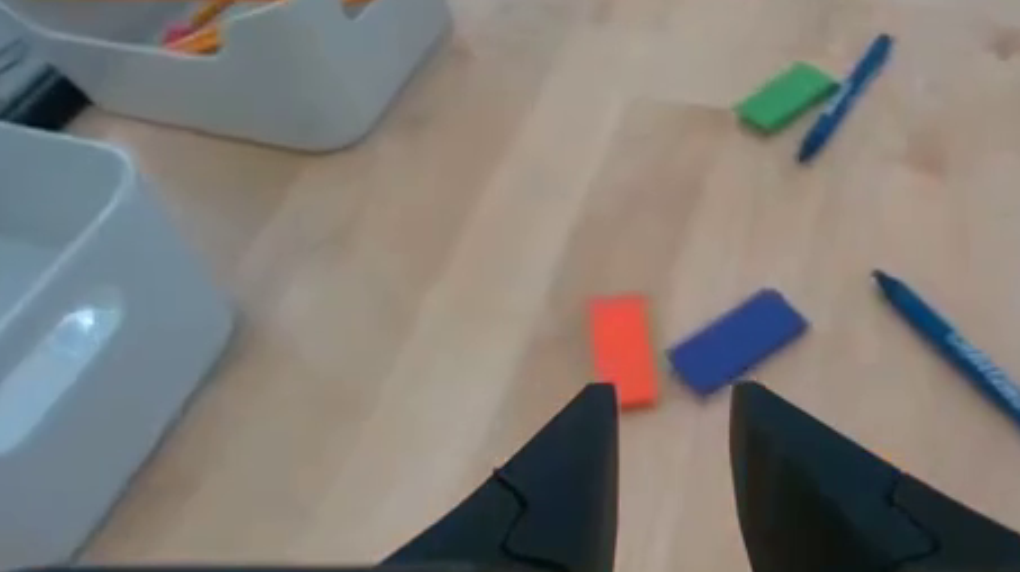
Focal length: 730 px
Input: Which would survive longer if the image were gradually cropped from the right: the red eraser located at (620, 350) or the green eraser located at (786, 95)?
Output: the red eraser
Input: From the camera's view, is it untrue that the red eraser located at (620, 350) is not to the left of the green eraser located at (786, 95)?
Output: yes
